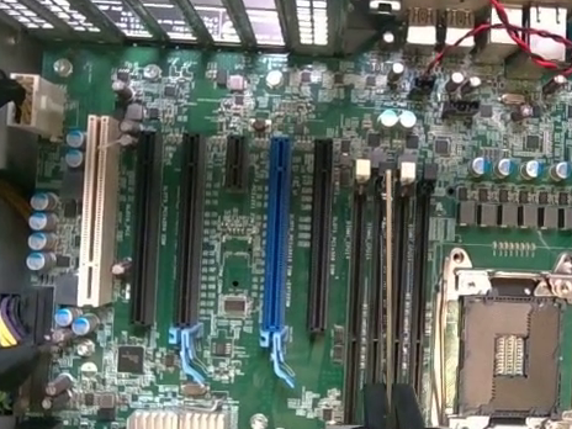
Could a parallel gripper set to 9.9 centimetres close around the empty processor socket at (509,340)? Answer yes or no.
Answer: yes
